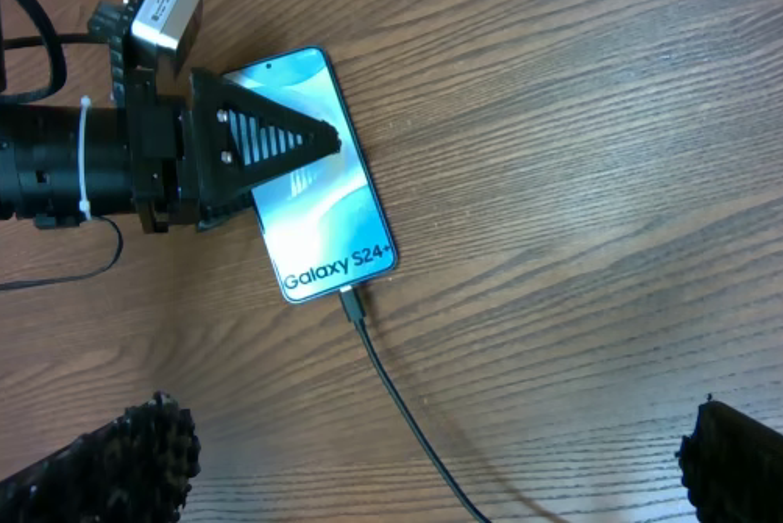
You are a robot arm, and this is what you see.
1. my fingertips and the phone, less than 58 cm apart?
Yes
